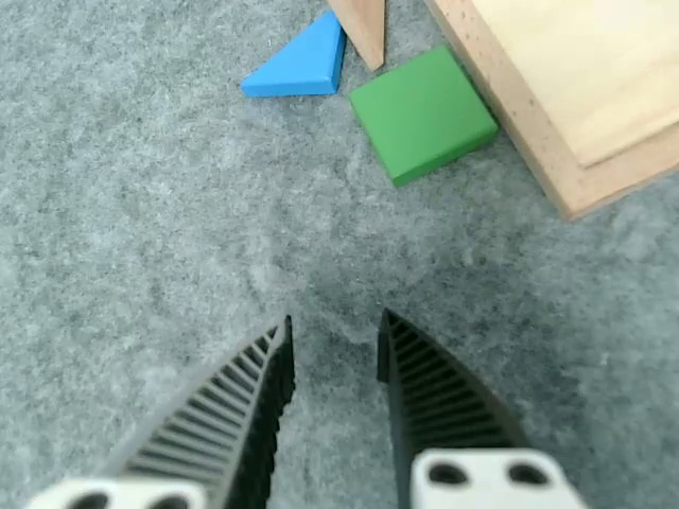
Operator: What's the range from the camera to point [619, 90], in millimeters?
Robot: It's roughly 133 millimeters from the lens.
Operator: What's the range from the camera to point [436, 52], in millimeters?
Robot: It's roughly 147 millimeters from the lens.
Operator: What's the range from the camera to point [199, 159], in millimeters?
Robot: It's roughly 169 millimeters from the lens.
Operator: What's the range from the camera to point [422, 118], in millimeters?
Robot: It's roughly 145 millimeters from the lens.
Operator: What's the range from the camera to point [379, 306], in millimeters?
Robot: It's roughly 144 millimeters from the lens.
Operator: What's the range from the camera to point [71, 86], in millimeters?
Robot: It's roughly 192 millimeters from the lens.
